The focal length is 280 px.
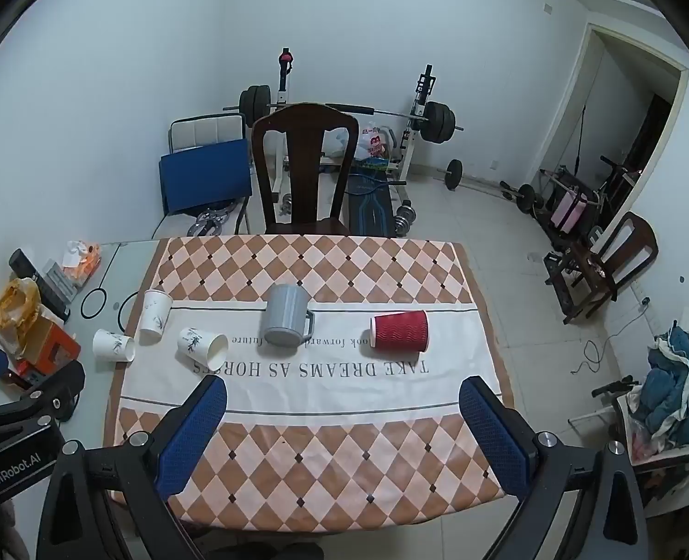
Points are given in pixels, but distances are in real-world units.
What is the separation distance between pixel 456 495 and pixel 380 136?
2.054 m

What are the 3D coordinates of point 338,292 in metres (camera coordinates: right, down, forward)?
(-0.012, 0.026, 0.601)

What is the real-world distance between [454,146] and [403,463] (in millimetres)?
2413

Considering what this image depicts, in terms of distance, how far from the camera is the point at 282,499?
33.8 centimetres

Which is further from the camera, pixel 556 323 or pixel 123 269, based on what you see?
pixel 556 323

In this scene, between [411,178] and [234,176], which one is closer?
[234,176]

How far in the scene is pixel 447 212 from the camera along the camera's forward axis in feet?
6.712

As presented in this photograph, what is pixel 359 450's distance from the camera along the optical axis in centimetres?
40.6

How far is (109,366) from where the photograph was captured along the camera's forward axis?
421 millimetres

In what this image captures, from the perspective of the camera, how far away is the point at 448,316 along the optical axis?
1.953 ft

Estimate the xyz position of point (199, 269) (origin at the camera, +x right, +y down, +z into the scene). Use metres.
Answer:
(-0.335, -0.028, 0.598)

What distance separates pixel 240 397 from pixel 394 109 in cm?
214.6

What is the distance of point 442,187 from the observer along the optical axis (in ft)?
7.488

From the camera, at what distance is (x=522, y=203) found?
229.9 centimetres

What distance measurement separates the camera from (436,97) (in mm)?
1768

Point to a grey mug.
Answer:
[287,315]

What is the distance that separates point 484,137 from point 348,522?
8.652ft

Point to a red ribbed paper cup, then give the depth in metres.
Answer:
(400, 331), 0.489 metres

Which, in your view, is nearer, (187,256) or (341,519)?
(341,519)
